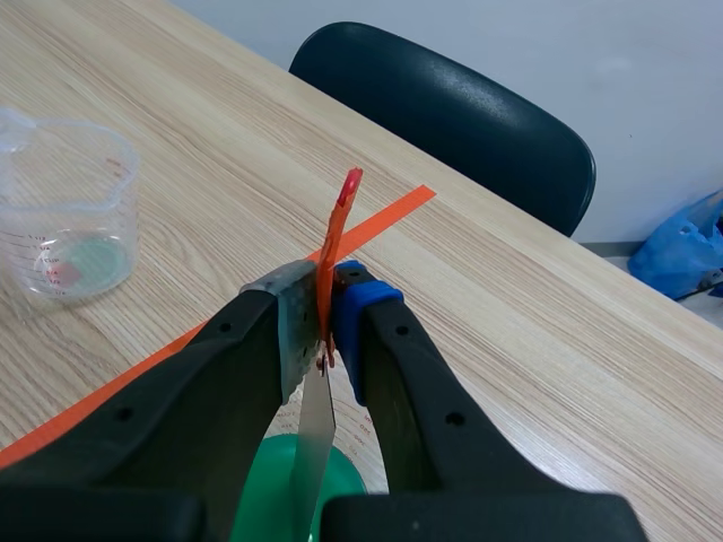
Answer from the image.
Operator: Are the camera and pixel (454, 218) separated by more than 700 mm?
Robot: no
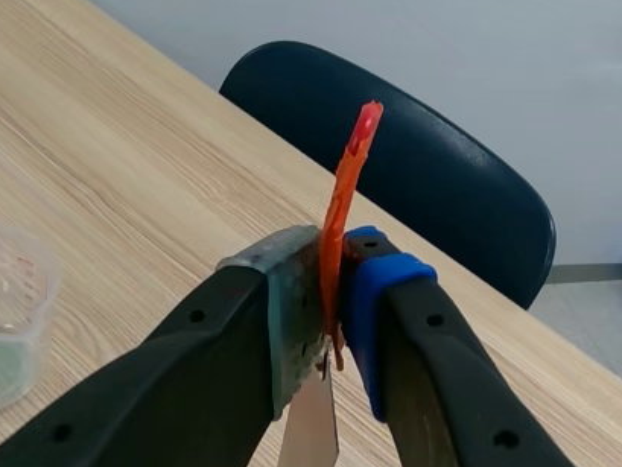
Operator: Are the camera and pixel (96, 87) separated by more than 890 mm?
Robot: no
